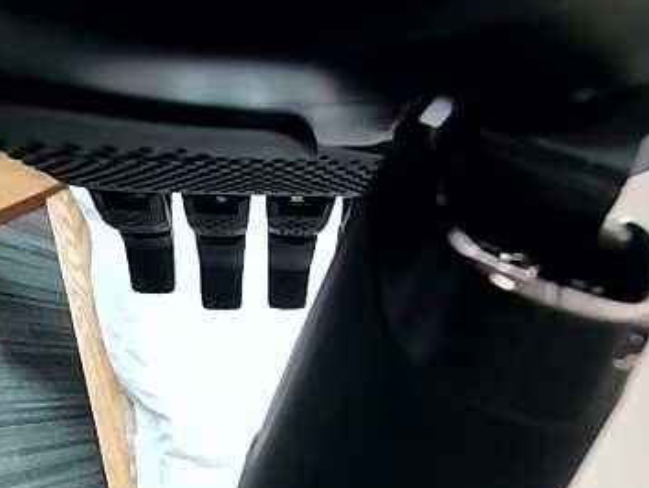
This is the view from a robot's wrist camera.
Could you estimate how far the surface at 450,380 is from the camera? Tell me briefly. The surface at 450,380 sits 2.4 in from the camera.
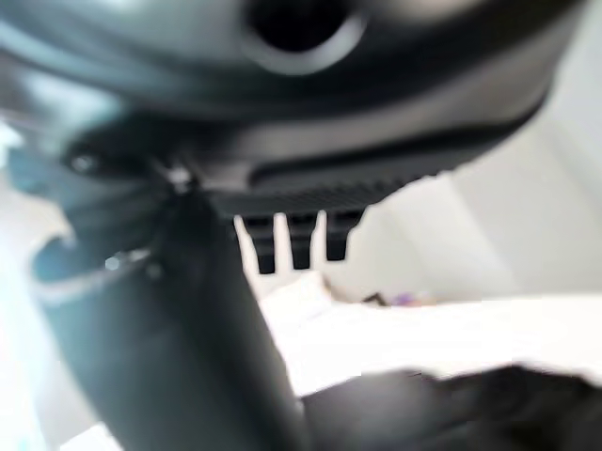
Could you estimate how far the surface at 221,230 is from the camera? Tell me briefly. The surface at 221,230 sits 2.8 in from the camera.
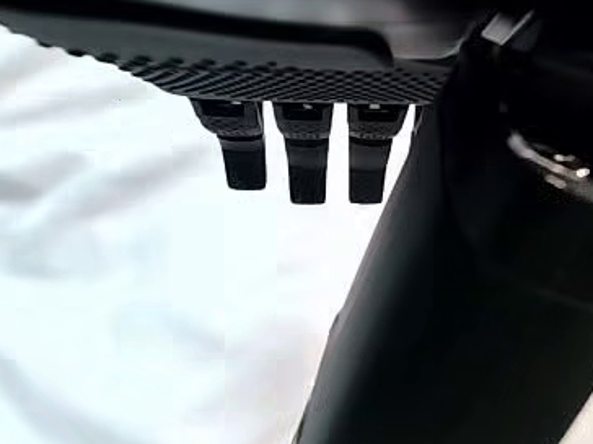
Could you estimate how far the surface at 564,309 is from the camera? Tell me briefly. The surface at 564,309 sits 2.3 in from the camera.
